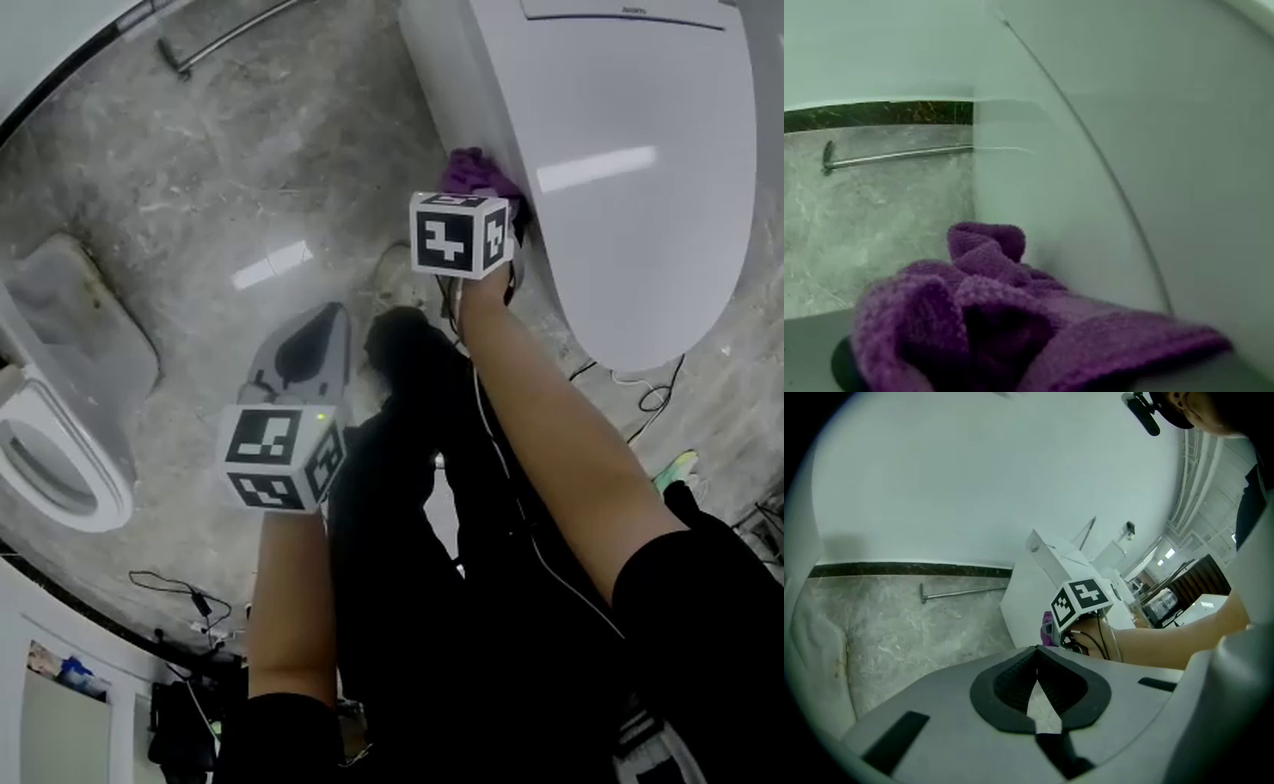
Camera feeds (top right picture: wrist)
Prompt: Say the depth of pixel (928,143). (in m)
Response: 0.584 metres

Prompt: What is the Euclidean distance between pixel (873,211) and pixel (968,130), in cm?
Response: 40.9 centimetres

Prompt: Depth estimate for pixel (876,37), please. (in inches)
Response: 13.2 inches

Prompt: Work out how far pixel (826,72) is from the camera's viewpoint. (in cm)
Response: 33.4 centimetres

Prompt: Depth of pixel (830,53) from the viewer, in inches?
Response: 11.9 inches

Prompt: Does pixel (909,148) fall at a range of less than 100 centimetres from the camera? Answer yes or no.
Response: yes

